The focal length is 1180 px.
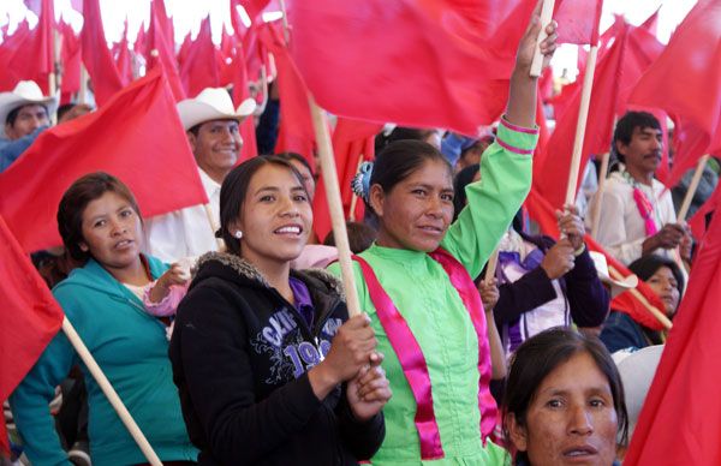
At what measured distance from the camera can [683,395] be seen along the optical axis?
8.35 ft

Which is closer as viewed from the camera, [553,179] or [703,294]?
[703,294]

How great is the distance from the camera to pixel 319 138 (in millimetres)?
2818

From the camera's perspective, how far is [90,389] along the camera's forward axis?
4.24 metres

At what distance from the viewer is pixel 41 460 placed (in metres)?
4.08

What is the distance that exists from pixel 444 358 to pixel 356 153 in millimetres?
4255

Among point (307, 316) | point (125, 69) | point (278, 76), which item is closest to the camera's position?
point (307, 316)

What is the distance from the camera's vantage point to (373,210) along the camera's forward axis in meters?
3.87

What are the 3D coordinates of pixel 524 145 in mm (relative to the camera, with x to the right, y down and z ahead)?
(481, -256, 3471)

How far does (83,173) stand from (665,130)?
4477mm

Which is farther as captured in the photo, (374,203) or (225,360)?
(374,203)

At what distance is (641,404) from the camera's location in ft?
12.5

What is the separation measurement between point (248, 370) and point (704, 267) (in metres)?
1.16

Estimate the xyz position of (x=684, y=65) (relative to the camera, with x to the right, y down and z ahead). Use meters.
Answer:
(1.44, -0.75, 5.27)

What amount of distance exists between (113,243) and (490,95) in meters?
1.86

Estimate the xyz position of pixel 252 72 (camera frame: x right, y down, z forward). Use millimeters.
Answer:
(-1039, -1550, 11430)

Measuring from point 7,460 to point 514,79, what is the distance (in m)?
2.43

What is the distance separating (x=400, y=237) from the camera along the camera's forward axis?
144 inches

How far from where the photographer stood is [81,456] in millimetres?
5492

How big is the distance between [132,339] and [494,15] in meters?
1.80

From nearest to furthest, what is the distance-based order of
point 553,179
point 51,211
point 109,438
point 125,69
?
point 109,438 → point 51,211 → point 553,179 → point 125,69

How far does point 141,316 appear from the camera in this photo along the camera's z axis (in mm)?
4262

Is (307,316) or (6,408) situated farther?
(6,408)
